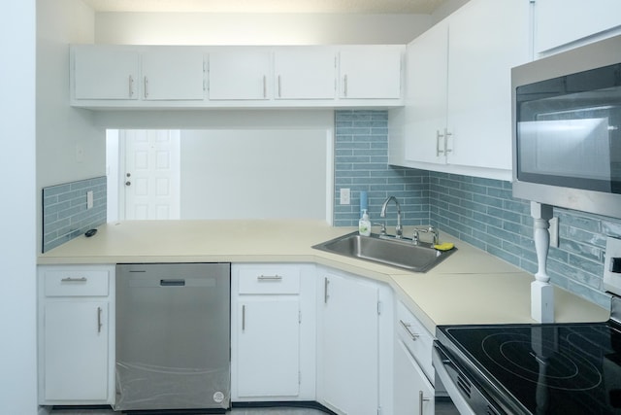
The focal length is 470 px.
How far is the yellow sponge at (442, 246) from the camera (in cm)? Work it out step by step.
Edge pixels: (434, 248), (454, 244)
Real size ≈ 10.5 cm
Size in pixels = √((454 − 434)² + (248 − 244)²) = 20 px
Distance = focal length × real size / size in pixels = 470 × 10.5 / 20 = 246.8 cm
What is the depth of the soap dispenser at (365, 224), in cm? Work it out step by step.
Edge pixels: (364, 208), (364, 236)
Real size ≈ 16.1 cm
Size in pixels = 236 − 208 = 28 px
Distance = focal length × real size / size in pixels = 470 × 16.1 / 28 = 270.3 cm
